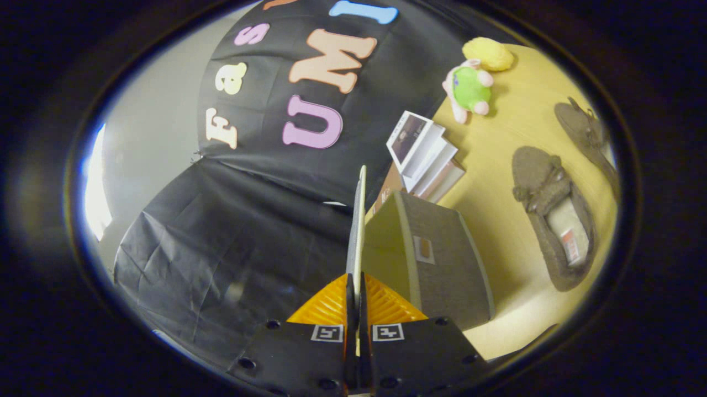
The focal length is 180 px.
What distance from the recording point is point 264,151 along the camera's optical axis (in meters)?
0.91

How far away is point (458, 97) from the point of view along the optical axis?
1.029ft

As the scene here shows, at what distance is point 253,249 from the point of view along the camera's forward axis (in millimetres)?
691

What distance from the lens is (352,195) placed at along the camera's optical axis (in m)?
1.13

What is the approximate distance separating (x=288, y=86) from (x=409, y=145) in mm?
662

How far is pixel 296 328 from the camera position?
6.3cm

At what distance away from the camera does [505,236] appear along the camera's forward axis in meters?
0.22

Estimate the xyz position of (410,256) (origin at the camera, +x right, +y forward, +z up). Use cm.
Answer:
(6.0, 19.7, -6.8)

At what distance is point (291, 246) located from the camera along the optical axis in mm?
790

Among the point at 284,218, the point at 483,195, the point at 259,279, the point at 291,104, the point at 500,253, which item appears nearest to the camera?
the point at 500,253

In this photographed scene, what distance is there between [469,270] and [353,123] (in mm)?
804

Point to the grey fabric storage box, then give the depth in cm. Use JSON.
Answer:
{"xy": [444, 262], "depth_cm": 21.3}

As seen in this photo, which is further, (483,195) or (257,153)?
(257,153)

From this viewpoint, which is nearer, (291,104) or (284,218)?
(291,104)

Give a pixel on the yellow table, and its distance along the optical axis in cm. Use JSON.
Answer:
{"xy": [497, 182], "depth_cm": 26.4}

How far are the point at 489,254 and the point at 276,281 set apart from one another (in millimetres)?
736

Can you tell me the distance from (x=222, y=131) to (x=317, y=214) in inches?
34.37

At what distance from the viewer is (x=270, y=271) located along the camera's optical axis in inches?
25.70

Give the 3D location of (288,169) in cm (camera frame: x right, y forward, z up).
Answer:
(-42.1, 100.9, 25.2)
